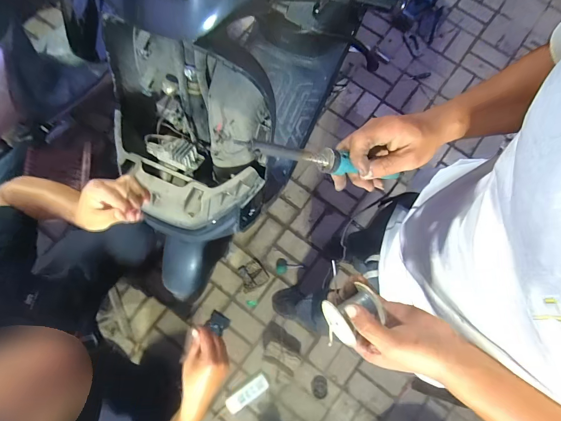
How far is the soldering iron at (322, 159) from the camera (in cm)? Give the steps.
Edges: (234, 140), (397, 178)
Real size across the view ~ 17.7 cm
Apparent size = sqrt((397 - 234)**2 + (178 - 140)**2) = 167 px
Focal length ~ 300 px
Distance from the camera = focal length * real size / apparent size = 300 * 17.7 / 167 = 31.8 cm
